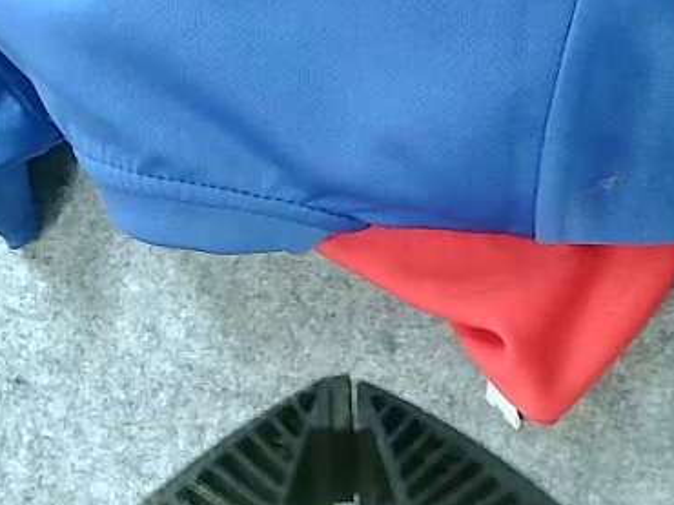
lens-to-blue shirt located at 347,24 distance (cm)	19.9
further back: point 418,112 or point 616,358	point 616,358
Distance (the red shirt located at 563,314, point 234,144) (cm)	10.4
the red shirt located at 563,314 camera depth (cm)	23.2
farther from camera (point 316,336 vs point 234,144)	point 316,336
